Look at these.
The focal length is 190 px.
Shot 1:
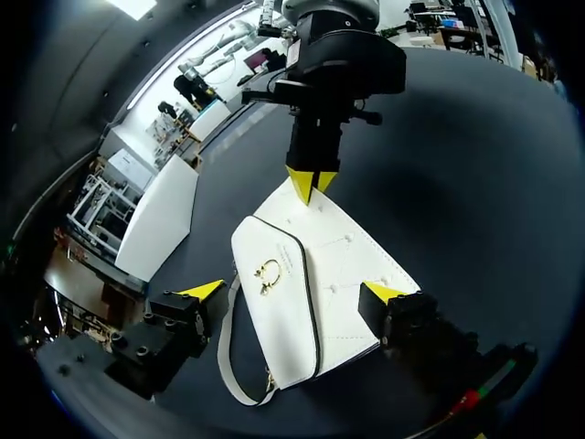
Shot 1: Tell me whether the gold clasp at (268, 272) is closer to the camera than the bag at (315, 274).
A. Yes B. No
B
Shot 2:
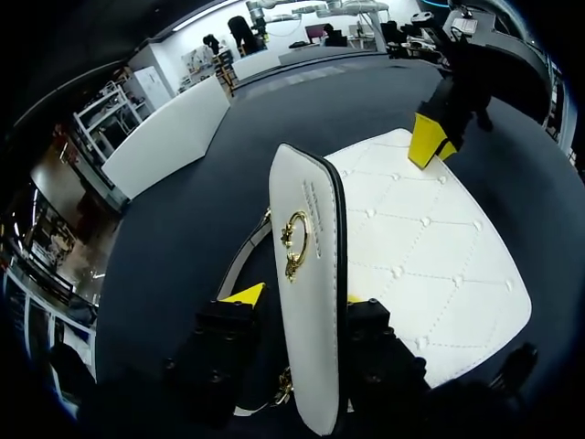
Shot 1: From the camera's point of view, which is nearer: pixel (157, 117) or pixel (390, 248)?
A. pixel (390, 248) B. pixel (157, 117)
A
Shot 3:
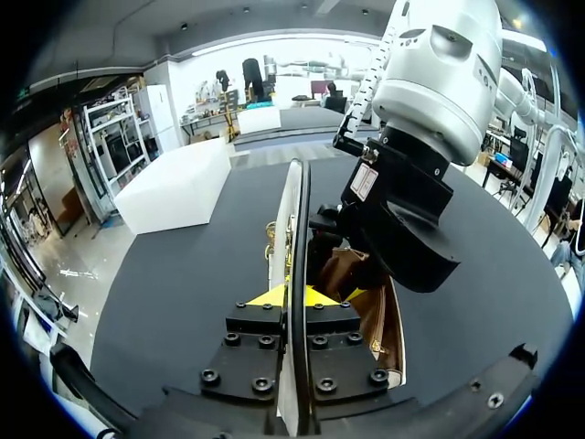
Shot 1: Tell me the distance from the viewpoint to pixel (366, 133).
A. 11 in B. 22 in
A
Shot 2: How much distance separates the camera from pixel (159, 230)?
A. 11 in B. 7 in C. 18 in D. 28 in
A
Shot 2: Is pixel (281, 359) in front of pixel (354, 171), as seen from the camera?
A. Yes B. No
A
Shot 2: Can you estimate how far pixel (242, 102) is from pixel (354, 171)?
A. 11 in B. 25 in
B
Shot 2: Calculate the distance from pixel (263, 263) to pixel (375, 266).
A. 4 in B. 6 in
A
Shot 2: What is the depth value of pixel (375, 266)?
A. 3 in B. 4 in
B
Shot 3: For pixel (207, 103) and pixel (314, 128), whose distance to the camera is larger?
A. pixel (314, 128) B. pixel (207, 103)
B
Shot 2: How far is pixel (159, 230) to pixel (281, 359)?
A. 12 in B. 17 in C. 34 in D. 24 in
A
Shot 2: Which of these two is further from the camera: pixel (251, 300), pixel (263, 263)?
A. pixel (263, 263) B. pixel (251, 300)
A
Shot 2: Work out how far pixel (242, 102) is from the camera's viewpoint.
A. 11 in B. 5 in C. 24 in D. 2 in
C
